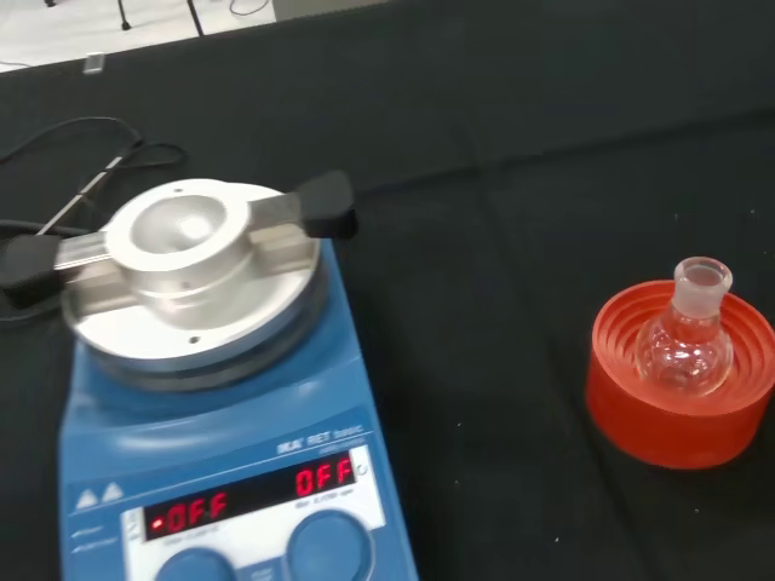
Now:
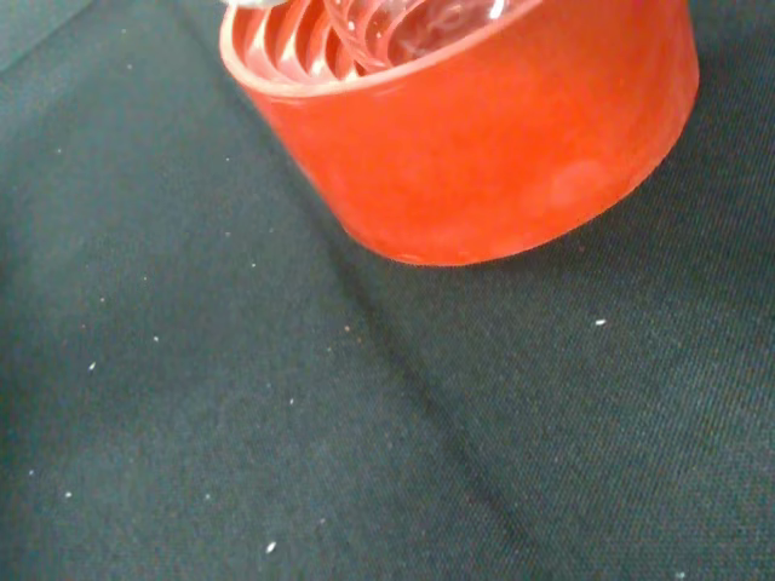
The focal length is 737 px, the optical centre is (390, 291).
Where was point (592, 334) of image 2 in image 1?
[691, 513]
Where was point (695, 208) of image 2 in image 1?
[739, 483]
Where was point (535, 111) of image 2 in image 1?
[705, 436]
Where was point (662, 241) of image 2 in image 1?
[724, 490]
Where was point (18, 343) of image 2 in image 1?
[415, 396]
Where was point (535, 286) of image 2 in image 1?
[674, 485]
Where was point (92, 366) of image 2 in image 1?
[462, 427]
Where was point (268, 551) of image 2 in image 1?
[555, 540]
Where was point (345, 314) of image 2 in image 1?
[591, 459]
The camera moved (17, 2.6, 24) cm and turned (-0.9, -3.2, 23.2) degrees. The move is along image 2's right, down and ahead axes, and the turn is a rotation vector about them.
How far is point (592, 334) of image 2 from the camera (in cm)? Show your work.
In image 1: (691, 513)
Lens distortion: small
Without the rotation = (691, 513) rotated by (0.9, 3.2, -23.2) degrees = (801, 359)
Shift in x = 801 - 592 = 209 px
Pixels from centre = 801 - 390 = 411 px
Depth = (focal length · move right - pixels from centre · move ahead) / shift = (737 · 17 - 411 · 24) / 209 = (12529 - 9864) / 209 = 2665 / 209 = 12.8 cm
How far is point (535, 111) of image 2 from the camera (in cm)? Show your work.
In image 1: (705, 436)
Lens distortion: small
Without the rotation = (705, 436) rotated by (0.9, 3.2, -23.2) degrees = (784, 281)
Shift in x = 784 - 535 = 249 px
Pixels from centre = 784 - 390 = 394 px
Depth = (focal length · move right - pixels from centre · move ahead) / shift = (737 · 17 - 394 · 24) / 249 = (12529 - 9456) / 249 = 3073 / 249 = 12.3 cm
